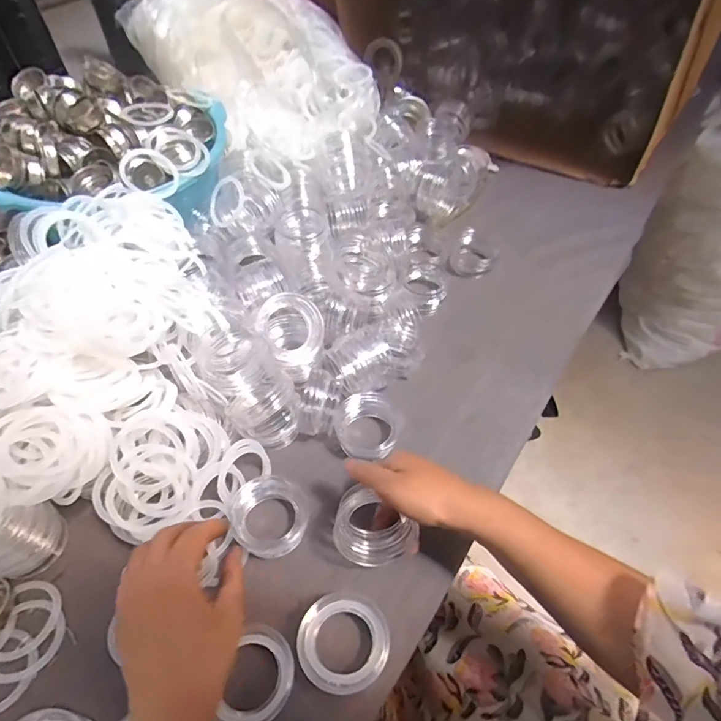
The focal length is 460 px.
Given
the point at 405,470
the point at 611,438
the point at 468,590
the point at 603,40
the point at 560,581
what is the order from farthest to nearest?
the point at 611,438 → the point at 603,40 → the point at 468,590 → the point at 405,470 → the point at 560,581

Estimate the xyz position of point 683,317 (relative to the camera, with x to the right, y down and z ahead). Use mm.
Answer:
(937, -115, 1329)

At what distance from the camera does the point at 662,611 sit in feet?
0.867

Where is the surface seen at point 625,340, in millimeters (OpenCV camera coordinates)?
(846, -55, 1460)

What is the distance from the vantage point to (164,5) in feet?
2.696

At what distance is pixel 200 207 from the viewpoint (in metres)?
0.615

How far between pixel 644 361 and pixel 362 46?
3.880ft

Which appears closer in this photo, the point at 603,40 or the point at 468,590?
the point at 468,590

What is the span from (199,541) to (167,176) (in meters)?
0.430

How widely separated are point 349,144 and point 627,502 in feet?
3.669

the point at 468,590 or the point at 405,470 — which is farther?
the point at 468,590

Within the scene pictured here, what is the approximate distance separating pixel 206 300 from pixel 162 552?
0.260 meters

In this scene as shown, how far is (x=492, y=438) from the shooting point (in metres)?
0.477

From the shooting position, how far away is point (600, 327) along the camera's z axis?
148.2 cm

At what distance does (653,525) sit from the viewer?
112.1 cm

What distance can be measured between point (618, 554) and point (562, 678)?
2.939ft

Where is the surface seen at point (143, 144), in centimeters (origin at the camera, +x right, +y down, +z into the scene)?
(-25.1, -24.5, 57.1)

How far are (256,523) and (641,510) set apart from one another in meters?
1.137

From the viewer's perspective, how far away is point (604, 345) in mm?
1471

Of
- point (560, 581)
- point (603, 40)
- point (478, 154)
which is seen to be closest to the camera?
point (560, 581)

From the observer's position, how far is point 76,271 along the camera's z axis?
431 millimetres

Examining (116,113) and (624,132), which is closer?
(116,113)

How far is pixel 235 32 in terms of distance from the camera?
768 mm
